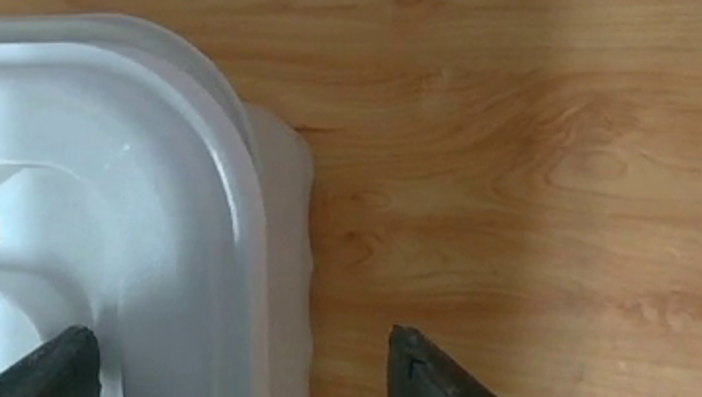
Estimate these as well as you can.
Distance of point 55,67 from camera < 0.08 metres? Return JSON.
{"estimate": false}
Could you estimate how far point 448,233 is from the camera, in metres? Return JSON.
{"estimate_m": 0.29}
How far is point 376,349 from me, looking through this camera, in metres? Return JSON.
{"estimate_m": 0.30}
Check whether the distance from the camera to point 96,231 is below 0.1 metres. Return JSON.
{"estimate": false}
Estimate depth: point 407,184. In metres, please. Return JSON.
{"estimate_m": 0.29}
